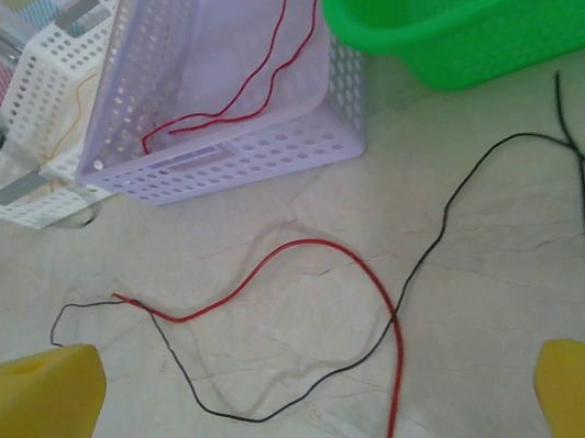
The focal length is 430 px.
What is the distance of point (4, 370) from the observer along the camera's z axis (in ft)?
0.270

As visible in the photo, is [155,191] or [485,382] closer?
[485,382]

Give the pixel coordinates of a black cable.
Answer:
[457,191]

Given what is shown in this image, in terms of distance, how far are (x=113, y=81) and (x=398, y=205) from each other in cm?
31.3

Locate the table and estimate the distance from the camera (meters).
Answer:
(492, 300), 0.242 meters

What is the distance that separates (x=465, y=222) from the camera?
267 millimetres

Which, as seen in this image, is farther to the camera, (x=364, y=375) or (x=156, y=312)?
(x=156, y=312)

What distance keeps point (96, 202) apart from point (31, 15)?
48.7 cm

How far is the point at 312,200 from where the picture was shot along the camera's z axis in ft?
1.115

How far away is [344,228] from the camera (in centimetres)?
31.4

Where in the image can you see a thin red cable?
(307,242)

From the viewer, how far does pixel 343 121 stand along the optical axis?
28.7 centimetres

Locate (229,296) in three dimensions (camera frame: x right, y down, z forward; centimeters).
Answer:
(-5.0, 6.2, 34.8)

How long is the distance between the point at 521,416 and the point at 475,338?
0.140ft

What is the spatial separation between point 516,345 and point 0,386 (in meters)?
0.230

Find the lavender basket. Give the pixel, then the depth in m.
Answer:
[239,157], 0.329 m

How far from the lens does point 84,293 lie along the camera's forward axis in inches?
17.88

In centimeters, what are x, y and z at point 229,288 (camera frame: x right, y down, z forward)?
(-5.0, 5.5, 35.2)

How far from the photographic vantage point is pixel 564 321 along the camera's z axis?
0.219 meters

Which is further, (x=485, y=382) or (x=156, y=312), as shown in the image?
(x=156, y=312)

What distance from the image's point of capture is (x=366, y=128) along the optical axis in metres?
0.335
